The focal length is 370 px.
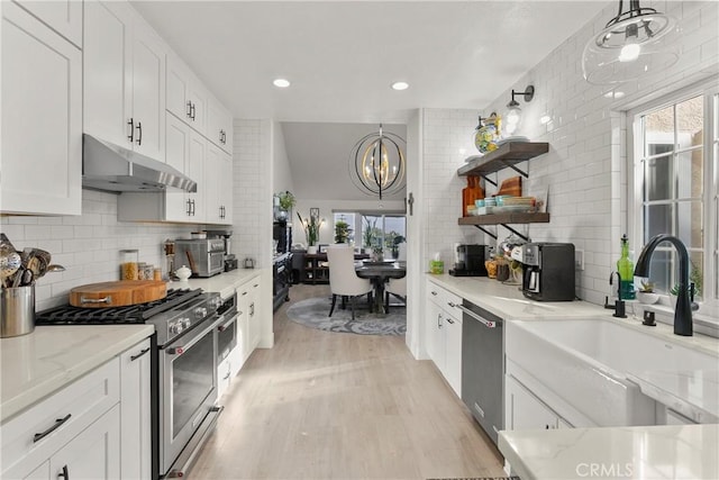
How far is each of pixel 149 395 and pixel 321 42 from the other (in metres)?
2.19

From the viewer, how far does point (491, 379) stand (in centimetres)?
211

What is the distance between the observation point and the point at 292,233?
30.0 feet

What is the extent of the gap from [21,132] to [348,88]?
91.2 inches

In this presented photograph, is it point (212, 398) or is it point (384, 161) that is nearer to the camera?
point (212, 398)

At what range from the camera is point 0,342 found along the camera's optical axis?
1.33 m

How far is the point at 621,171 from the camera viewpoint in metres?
2.03

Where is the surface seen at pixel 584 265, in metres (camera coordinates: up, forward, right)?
(-0.16, 2.26, 1.37)

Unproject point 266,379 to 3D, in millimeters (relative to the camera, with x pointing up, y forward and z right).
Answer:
(-1198, 3195, -797)

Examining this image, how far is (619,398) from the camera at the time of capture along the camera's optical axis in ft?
3.58

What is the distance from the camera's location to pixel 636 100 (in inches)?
74.6

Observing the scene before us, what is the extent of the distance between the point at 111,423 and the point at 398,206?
8655 millimetres

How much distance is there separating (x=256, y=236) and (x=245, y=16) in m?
2.29

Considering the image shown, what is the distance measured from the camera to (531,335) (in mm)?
1603

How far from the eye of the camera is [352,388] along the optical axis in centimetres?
302

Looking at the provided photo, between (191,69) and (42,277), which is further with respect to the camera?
(191,69)

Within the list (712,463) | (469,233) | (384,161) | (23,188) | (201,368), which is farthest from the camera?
(384,161)

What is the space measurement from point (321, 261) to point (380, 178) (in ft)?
14.4

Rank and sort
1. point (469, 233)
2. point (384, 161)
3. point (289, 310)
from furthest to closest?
point (289, 310), point (384, 161), point (469, 233)

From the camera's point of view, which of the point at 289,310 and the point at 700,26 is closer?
the point at 700,26

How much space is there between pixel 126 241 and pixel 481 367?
2.44 metres

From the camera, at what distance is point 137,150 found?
2.08 metres

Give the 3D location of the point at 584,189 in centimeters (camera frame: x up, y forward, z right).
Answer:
(31, 225, 136)
